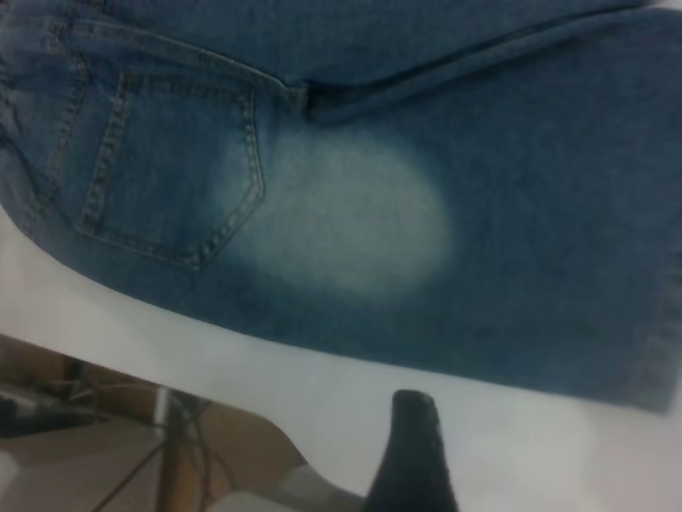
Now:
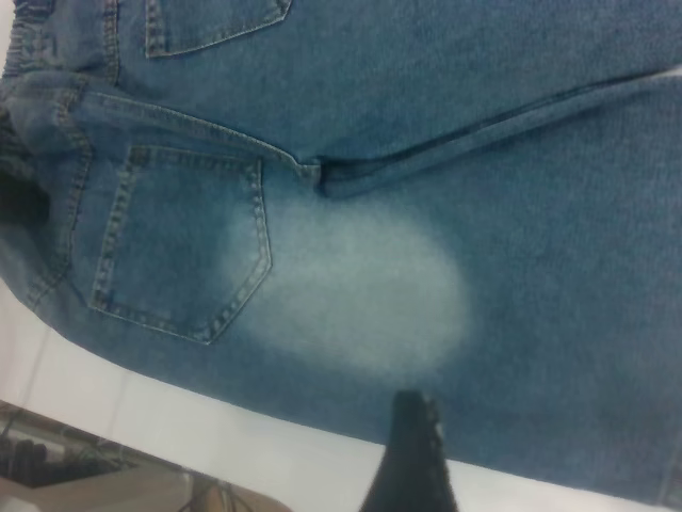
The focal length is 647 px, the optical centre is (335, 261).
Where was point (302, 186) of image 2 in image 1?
[291, 114]
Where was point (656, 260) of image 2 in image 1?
[625, 182]
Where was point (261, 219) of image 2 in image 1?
[253, 147]
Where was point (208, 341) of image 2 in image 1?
[197, 266]
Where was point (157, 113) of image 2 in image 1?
[146, 41]
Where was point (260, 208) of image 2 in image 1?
[252, 136]
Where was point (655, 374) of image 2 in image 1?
[620, 287]
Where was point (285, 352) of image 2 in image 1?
[273, 275]
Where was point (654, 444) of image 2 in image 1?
[617, 350]
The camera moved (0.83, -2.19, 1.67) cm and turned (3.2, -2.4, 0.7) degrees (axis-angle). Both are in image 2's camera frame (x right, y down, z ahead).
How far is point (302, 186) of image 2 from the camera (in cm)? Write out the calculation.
Match in image 1: (291, 114)
Lens distortion: small
With the camera's turn undone = (291, 114) rotated by (-3.2, 2.4, -0.7) degrees = (317, 152)
Shift in y = 152 - 186 = -34 px
Pixels from centre = 152 - 261 = -109 px
Depth = (focal length × move down - pixels from centre × move ahead) / shift = (647 × (-2.19) - (-109) × 1.67) / (-34) = (-1416.93 - (-182.03)) / (-34) = -1234.9 / (-34) = 36.3 cm
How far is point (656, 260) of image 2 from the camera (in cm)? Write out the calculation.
Match in image 1: (625, 182)
Lens distortion: small
With the camera's turn undone = (625, 182) rotated by (-3.2, 2.4, -0.7) degrees = (656, 214)
Shift in y = 214 - 260 = -46 px
Pixels from centre = 214 - 261 = -47 px
Depth = (focal length × move down - pixels from centre × move ahead) / shift = (647 × (-2.19) - (-47) × 1.67) / (-46) = (-1416.93 - (-78.49)) / (-46) = -1338.44 / (-46) = 29.1 cm
